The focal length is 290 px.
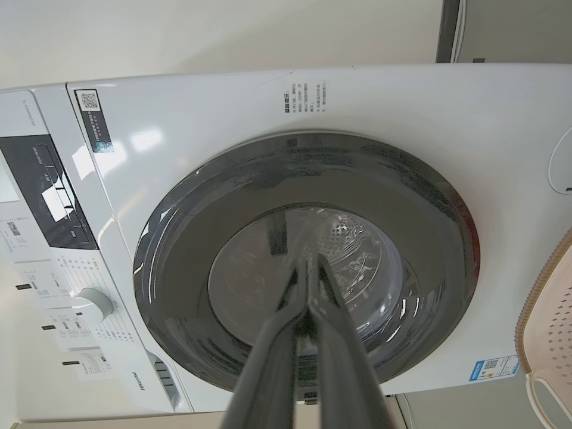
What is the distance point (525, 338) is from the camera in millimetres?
387

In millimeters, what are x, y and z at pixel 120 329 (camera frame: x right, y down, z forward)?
(-272, 190, 492)

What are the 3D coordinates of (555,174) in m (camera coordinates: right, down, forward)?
(0.344, -0.051, 0.343)

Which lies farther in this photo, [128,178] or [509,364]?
[509,364]

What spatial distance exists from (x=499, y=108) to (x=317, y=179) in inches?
8.68

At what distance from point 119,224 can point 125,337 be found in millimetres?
226

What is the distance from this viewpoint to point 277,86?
0.312m

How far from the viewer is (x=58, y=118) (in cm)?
32.8

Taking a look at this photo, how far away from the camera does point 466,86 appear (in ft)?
0.977

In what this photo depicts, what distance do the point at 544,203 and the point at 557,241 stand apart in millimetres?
79

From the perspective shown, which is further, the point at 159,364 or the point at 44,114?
the point at 159,364

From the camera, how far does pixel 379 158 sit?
0.991ft

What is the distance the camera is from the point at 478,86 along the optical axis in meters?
0.297

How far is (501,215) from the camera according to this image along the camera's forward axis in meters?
0.372

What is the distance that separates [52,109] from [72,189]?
96 millimetres

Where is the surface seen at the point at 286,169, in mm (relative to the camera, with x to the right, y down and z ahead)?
(1, -49, 319)

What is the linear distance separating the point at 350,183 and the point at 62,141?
0.331 metres

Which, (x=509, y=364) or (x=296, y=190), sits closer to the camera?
(x=296, y=190)

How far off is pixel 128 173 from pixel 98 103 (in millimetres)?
80

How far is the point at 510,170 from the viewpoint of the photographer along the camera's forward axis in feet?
1.120

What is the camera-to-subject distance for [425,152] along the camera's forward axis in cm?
33.4
